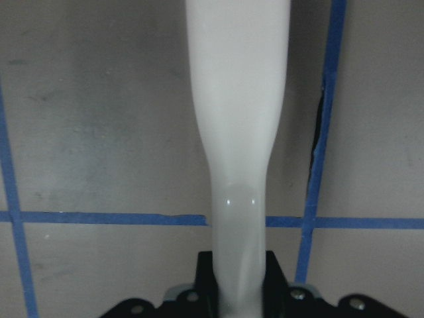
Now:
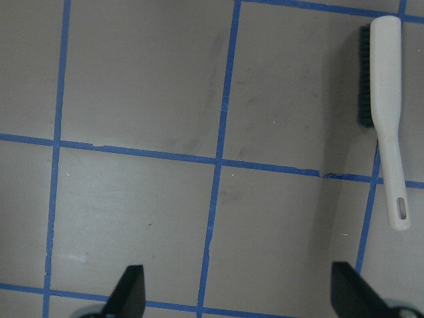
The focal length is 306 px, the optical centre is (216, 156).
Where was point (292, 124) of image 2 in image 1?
[138, 137]
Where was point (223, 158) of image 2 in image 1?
[23, 209]
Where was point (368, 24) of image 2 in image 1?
out of view
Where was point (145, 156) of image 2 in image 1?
out of view
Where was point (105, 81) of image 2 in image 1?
out of view
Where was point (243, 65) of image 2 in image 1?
[9, 25]
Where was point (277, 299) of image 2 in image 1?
out of view
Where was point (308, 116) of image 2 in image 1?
[167, 120]
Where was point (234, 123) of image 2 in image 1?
[25, 146]
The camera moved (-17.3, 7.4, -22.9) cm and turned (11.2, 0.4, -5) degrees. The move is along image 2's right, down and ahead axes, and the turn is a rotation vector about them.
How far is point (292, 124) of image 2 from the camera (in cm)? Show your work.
Match in image 1: (138, 137)
Lens distortion: small
Corrected for the turn = (138, 137) rotated by (-11.2, -0.4, 5) degrees = (135, 190)
Parallax in x = 135 - 292 = -157 px
Pixels from centre = 135 - 216 = -81 px
Depth = (focal length · move right - pixels from centre · move ahead) / parallax = (306 · (-17.3) - (-81) · (-22.9)) / (-157) = (-5293.8 - 1854.9) / (-157) = -7148.7 / (-157) = 45.5 cm
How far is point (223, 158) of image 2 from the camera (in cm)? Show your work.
Match in image 1: (23, 209)
Lens distortion: small
Corrected for the turn = (23, 209) rotated by (-11.2, -0.4, 5) degrees = (3, 255)
Parallax in x = 3 - 223 = -220 px
Pixels from centre = 3 - 216 = -213 px
Depth = (focal length · move right - pixels from centre · move ahead) / parallax = (306 · (-17.3) - (-213) · (-22.9)) / (-220) = (-5293.8 - 4877.7) / (-220) = -10171.5 / (-220) = 46.2 cm
